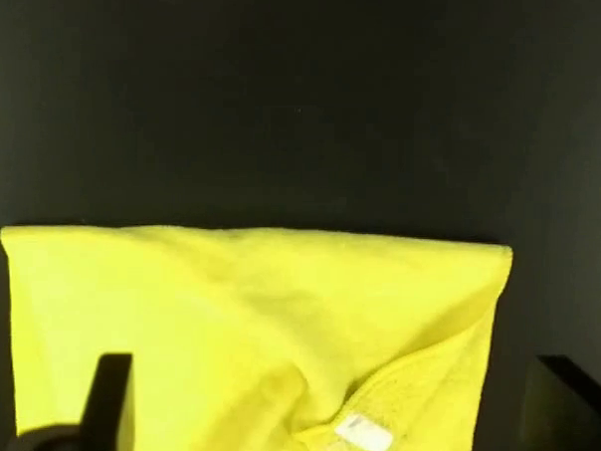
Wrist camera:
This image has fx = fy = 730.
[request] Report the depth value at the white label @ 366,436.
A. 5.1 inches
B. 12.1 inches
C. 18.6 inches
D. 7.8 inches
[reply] C
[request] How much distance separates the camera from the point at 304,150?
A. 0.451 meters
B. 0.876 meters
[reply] A
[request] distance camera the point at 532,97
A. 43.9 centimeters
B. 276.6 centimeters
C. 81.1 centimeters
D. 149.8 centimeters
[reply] A
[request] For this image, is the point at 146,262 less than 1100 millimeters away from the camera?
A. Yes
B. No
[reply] A
